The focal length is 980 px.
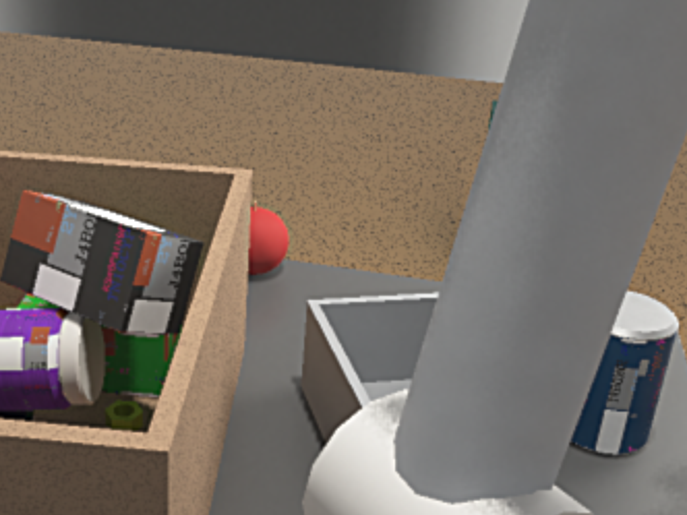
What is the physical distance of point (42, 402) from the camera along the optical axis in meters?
0.65

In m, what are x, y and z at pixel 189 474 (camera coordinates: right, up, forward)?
(-0.086, -0.121, 0.534)

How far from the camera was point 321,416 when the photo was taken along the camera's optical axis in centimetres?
75.8

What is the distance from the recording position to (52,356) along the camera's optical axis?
2.092 feet

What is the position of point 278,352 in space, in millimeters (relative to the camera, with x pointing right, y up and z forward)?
(-59, -85, 864)

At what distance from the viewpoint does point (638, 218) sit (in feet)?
1.26

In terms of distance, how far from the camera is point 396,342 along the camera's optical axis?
2.680 ft

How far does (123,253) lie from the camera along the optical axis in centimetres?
63.0

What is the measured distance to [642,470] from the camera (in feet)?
2.49

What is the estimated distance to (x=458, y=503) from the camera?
41.5 cm

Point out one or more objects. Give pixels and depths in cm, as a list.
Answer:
- box [102,263]: 63.8 cm
- can [628,379]: 73.7 cm
- jar [25,360]: 63.5 cm
